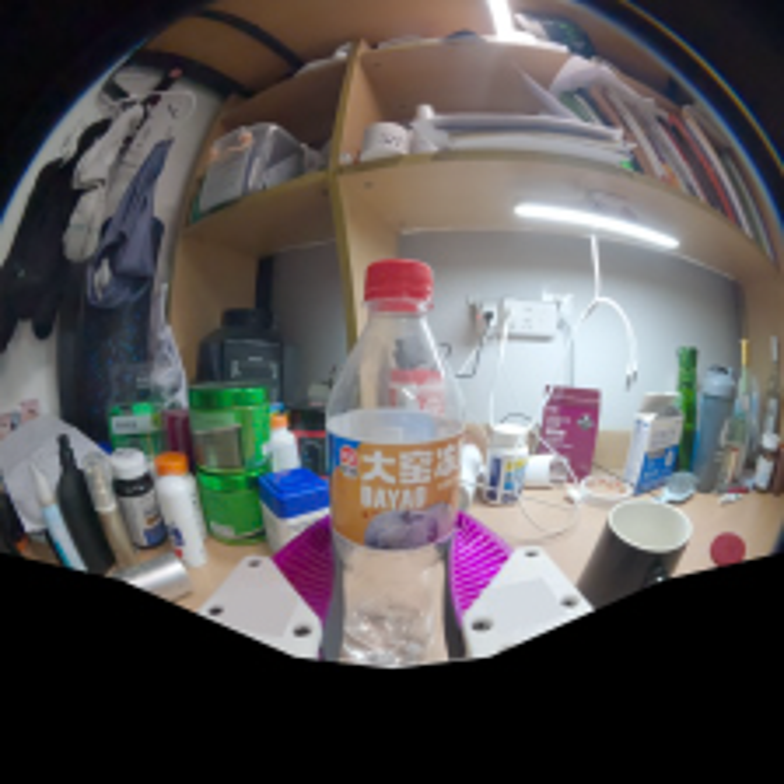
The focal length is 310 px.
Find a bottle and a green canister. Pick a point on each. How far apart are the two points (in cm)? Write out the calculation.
Bottle: at (393, 449), depth ≈ 8.9 cm
Green canister: at (229, 421), depth ≈ 26.9 cm
Gap across the image ≈ 16.2 cm
Depth gap = 26.9 − 8.9 = 18.0 cm
Straight-line distance = √(gap across the image² + depth gap²) = √(16.2² + 18.0²) = 24.2 cm
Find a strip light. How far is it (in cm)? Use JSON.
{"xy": [526, 211], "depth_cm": 34.5}
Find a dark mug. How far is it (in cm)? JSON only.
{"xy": [617, 568], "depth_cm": 14.1}
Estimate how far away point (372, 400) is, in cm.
9.2
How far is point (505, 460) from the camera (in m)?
0.399
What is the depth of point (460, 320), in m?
0.683
